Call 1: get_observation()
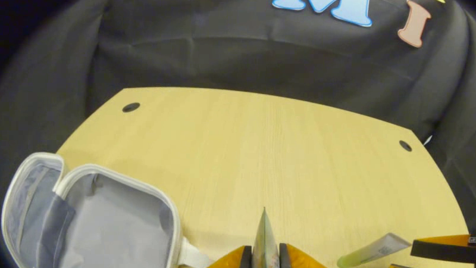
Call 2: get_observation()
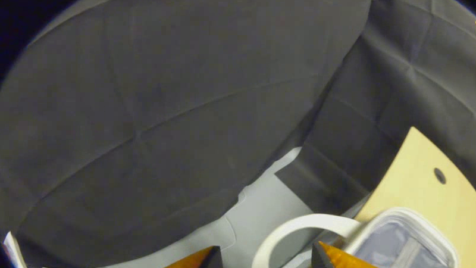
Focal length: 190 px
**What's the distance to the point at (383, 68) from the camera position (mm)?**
About 662 mm

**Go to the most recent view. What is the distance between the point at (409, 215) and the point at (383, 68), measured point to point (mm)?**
About 831 mm

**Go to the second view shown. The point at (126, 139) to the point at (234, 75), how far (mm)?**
About 364 mm

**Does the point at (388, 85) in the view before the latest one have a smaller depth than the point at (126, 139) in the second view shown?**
No

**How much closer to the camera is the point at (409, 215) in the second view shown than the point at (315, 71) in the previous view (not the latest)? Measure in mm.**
572 mm

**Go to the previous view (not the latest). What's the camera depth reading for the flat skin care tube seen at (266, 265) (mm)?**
About 84 mm

